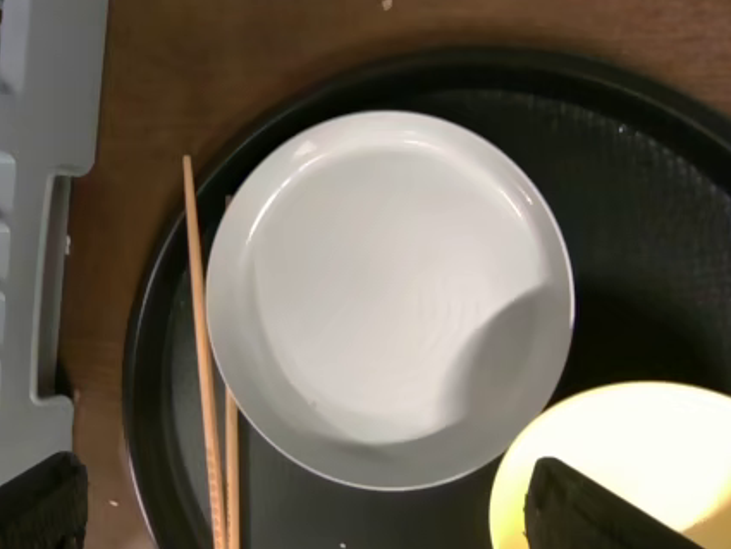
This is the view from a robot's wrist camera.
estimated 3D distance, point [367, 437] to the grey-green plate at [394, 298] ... 3.0 in
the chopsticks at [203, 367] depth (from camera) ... 12.3 in
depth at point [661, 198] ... 10.2 in
